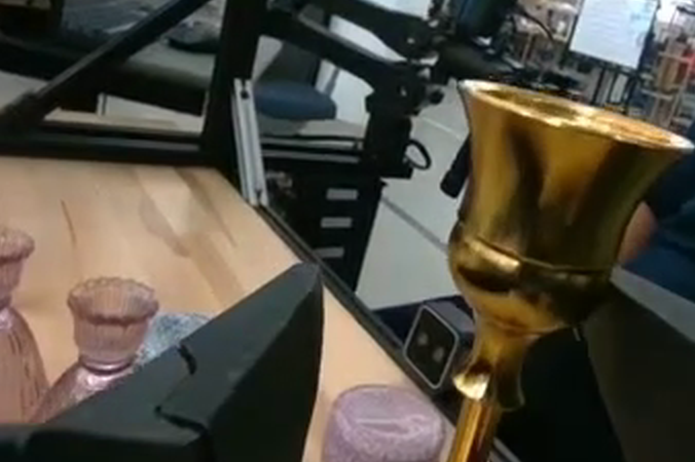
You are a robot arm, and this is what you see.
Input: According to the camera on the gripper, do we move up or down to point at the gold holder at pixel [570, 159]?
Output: up
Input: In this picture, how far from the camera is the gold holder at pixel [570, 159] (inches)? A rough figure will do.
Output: 3 inches
